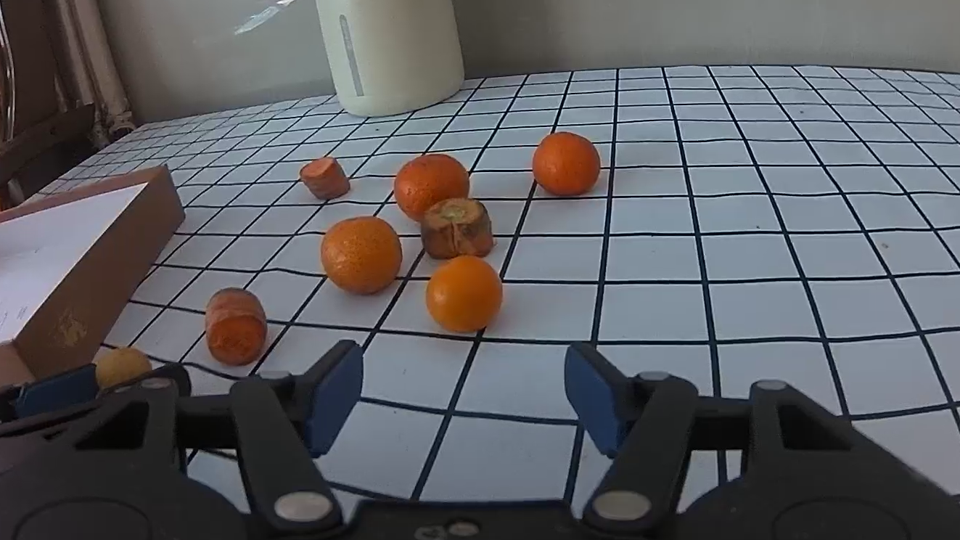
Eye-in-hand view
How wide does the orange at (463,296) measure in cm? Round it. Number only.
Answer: 3
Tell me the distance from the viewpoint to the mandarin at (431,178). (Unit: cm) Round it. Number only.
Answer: 29
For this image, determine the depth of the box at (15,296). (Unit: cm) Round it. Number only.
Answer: 32
